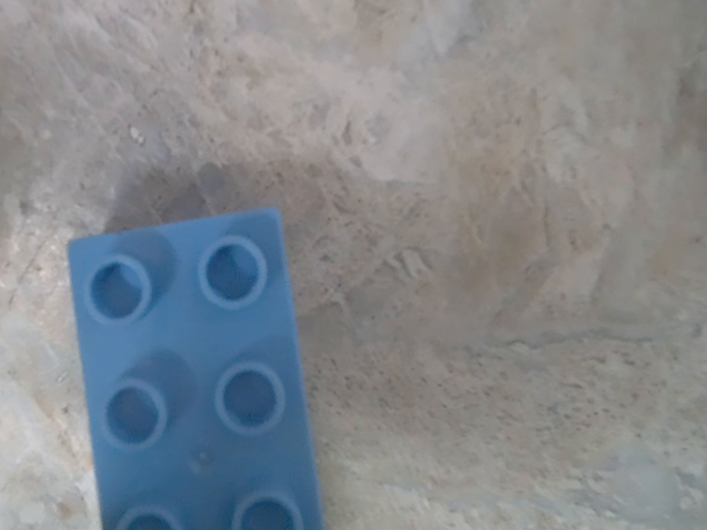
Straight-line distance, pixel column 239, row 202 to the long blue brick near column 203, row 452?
Estimated: 1.6 inches.
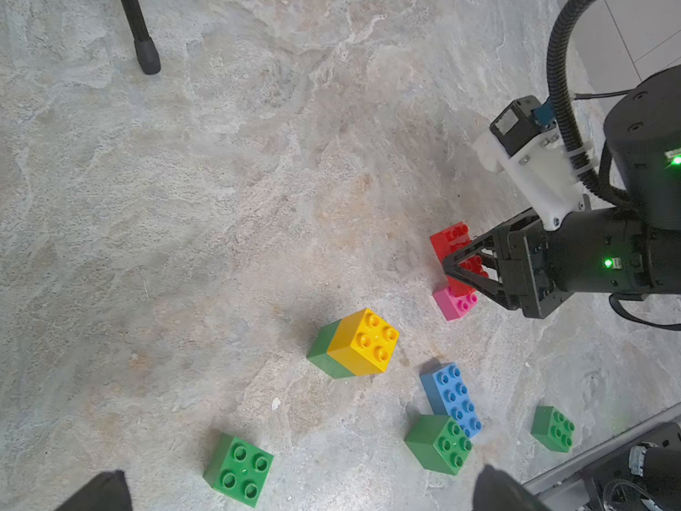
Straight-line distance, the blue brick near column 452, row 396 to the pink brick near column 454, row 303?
Estimated: 3.4 inches.
